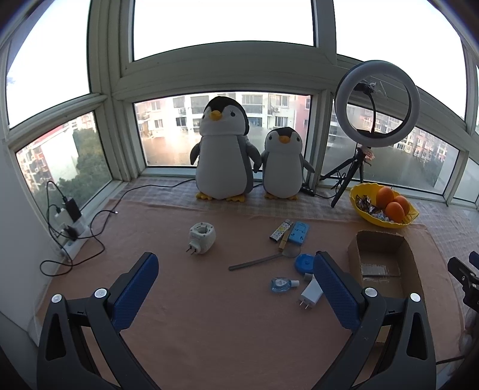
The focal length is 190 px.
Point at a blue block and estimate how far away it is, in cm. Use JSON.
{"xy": [298, 232], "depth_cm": 43.8}
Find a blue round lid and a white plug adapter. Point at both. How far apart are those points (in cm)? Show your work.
Blue round lid: pixel (304, 262), depth ≈ 35.8 cm
White plug adapter: pixel (202, 236), depth ≈ 38.0 cm
Offset in the image plane ≈ 22.3 cm
Depth offset = 38.0 − 35.8 = 2.2 cm
Distance = √(offset in the image plane² + depth offset²) = √(22.3² + 2.2²) = 22.4 cm
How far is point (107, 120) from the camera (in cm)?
51.9
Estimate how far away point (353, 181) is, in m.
0.600
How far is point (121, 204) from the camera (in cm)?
55.6
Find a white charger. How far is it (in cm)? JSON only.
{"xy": [310, 295], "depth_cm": 28.8}
